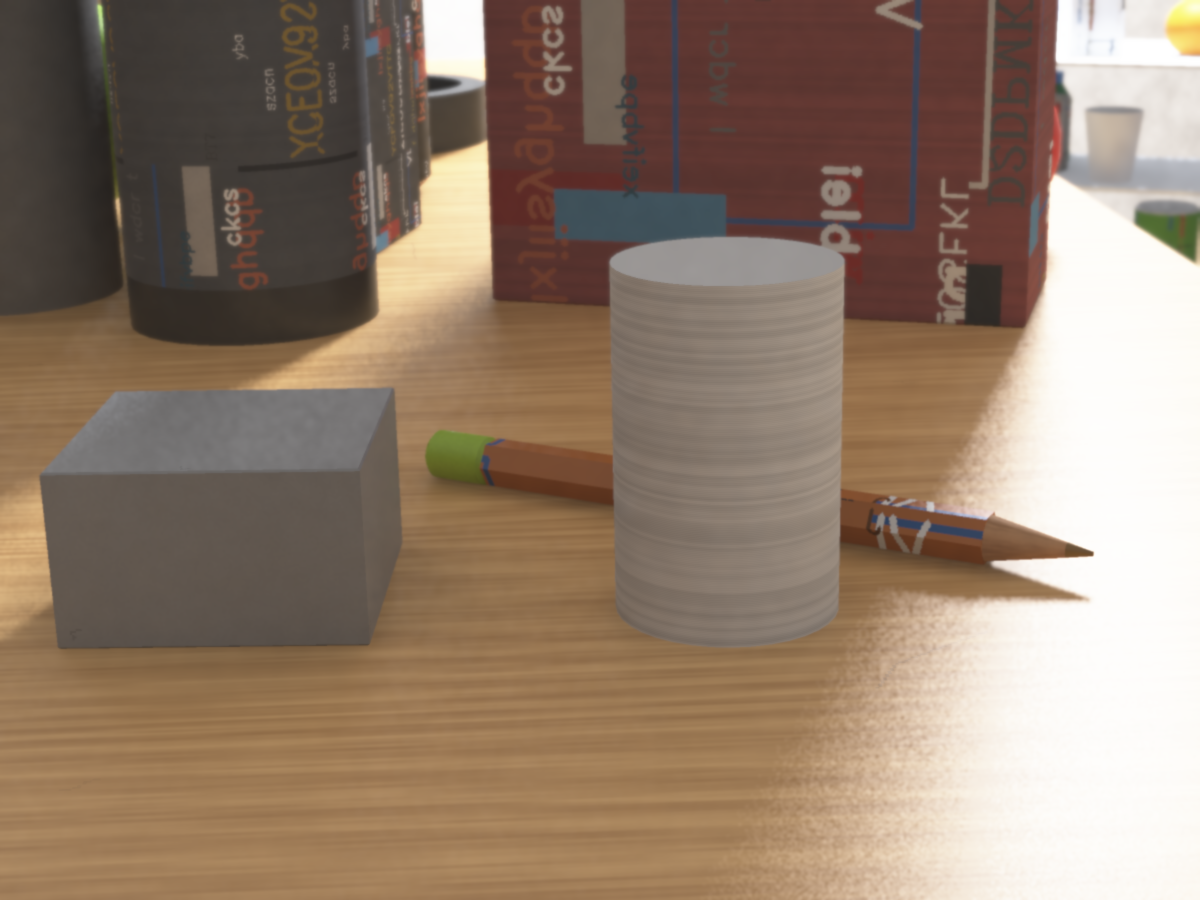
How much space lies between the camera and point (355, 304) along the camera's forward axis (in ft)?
1.789

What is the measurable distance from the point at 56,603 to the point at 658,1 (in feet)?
0.885

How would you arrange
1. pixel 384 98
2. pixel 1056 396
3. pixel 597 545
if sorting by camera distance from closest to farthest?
1. pixel 597 545
2. pixel 1056 396
3. pixel 384 98

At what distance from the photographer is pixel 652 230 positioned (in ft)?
1.817

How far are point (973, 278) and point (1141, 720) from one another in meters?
0.246

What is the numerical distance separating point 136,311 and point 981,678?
0.992 ft

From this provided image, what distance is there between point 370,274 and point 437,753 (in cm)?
27.6

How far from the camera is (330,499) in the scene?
0.327 m

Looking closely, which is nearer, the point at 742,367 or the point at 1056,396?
the point at 742,367

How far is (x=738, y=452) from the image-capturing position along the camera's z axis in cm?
32.1

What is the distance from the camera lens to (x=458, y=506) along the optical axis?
40.2 cm

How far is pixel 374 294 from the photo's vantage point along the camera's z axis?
556 mm

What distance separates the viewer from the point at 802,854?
264 mm

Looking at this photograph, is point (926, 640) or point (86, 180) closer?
point (926, 640)

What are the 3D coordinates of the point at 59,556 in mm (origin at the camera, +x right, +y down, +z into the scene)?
(-89, 18, 331)

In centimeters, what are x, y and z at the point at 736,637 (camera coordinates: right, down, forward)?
(2.2, 3.1, 33.0)

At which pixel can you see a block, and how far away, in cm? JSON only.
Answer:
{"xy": [225, 519], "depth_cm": 32.8}

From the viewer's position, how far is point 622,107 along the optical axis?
54.6 centimetres
